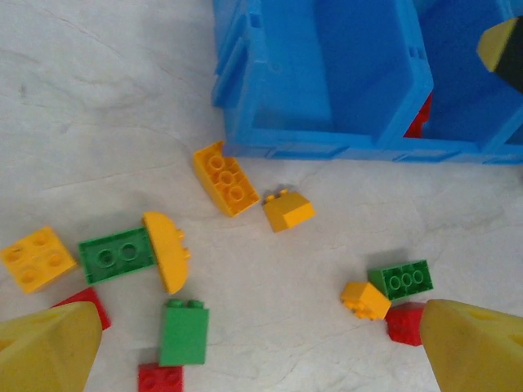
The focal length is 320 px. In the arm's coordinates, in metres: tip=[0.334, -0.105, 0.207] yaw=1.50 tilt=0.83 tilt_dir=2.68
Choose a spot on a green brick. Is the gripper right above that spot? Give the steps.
Green brick: pixel (184, 332)
Where the gripper would land: (174, 305)
Gap right in the image ≈ 0.008 m
Gap up in the image ≈ -0.019 m
Image right, in the arm's axes = (cos(yaw), sin(yaw)) = (cos(1.50), sin(1.50)) = (0.071, 0.997)
Image up, in the arm's axes = (-sin(yaw), cos(yaw)) = (-0.997, 0.071)
Move = gap right × image right + gap up × image up = 0.008 × (0.071, 0.997) + (-0.019) × (-0.997, 0.071) = (0.020, 0.007) m
Target = tip + move = (0.334, -0.105) + (0.020, 0.007) = (0.354, -0.098) m
Distance to move = √(0.020² + 0.007²) = 0.021 m
Lined up (within 0.02 m)? 0.021 ≥ 0.02, so no
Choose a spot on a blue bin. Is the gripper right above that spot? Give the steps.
Blue bin: pixel (327, 147)
Where the gripper would land: (174, 305)
Gap right in the image ≈ 0.124 m
Gap up in the image ≈ 0.135 m
Image right, in the arm's axes = (cos(yaw), sin(yaw)) = (cos(1.50), sin(1.50)) = (0.071, 0.997)
Image up, in the arm's axes = (-sin(yaw), cos(yaw)) = (-0.997, 0.071)
Move = gap right × image right + gap up × image up = 0.124 × (0.071, 0.997) + 0.135 × (-0.997, 0.071) = (-0.126, 0.133) m
Target = tip + move = (0.334, -0.105) + (-0.126, 0.133) = (0.208, 0.028) m
Distance to move = √((-0.126)² + 0.133²) = 0.183 m
Lined up (within 0.02 m)? 0.183 ≥ 0.02, so no
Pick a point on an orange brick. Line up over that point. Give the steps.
Orange brick: pixel (225, 177)
Where the gripper would land: (174, 305)
Gap right in the image ≈ 0.039 m
Gap up in the image ≈ 0.106 m
Image right, in the arm's axes = (cos(yaw), sin(yaw)) = (cos(1.50), sin(1.50)) = (0.071, 0.997)
Image up, in the arm's axes = (-sin(yaw), cos(yaw)) = (-0.997, 0.071)
Move = gap right × image right + gap up × image up = 0.039 × (0.071, 0.997) + 0.106 × (-0.997, 0.071) = (-0.103, 0.046) m
Target = tip + move = (0.334, -0.105) + (-0.103, 0.046) = (0.231, -0.059) m
Distance to move = √((-0.103)² + 0.046²) = 0.113 m
Already lined up (within 0.02 m)? 0.113 ≥ 0.02, so no
